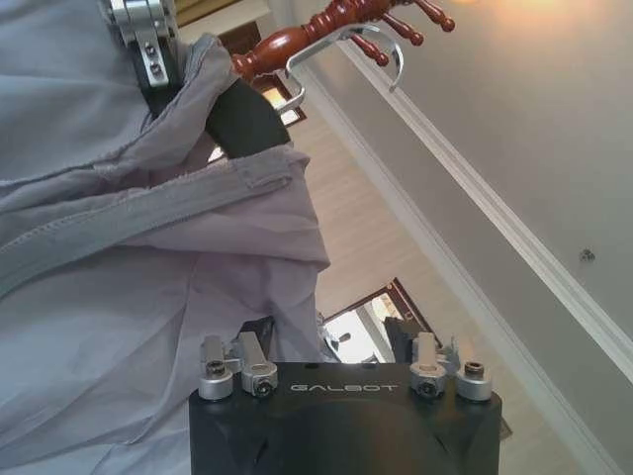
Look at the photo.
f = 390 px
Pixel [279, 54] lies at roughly 35.2 inches from the camera.
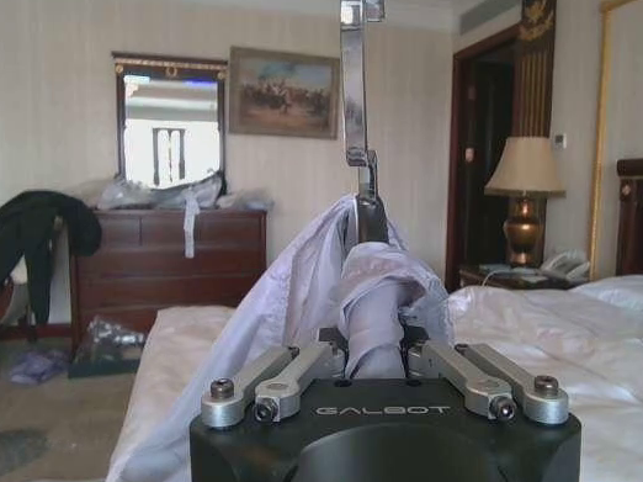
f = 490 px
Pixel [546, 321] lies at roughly 57.2 inches from the camera.
